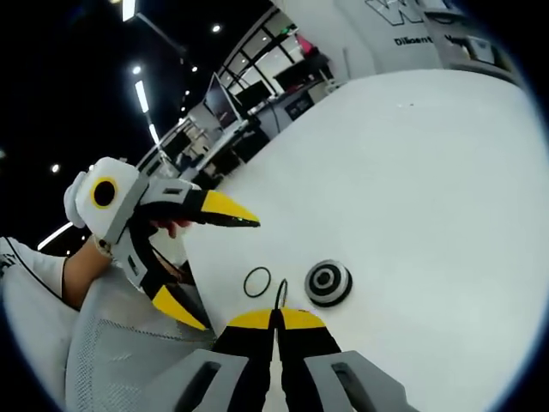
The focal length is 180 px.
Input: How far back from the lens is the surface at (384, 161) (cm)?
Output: approx. 22.8 cm
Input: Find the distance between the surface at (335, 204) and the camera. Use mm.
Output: approx. 234 mm
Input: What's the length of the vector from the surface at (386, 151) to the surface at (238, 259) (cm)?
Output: approx. 29.7 cm
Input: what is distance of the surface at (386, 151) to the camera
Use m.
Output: approx. 0.239 m
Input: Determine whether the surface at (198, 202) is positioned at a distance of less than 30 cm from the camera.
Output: yes
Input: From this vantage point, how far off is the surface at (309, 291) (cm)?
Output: approx. 15.2 cm
